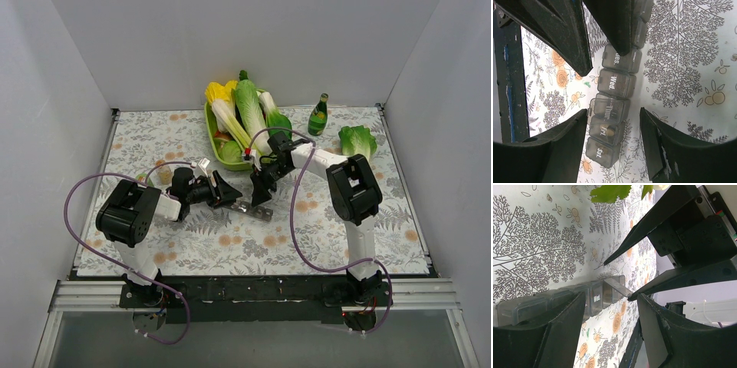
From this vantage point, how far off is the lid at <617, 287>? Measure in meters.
0.21
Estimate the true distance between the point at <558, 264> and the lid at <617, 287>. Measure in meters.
0.09
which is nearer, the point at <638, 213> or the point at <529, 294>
point at <529, 294>
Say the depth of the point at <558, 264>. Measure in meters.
0.15
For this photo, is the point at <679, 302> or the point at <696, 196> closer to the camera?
point at <696, 196>
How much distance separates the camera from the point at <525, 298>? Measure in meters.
0.11
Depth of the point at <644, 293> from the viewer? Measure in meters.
0.18
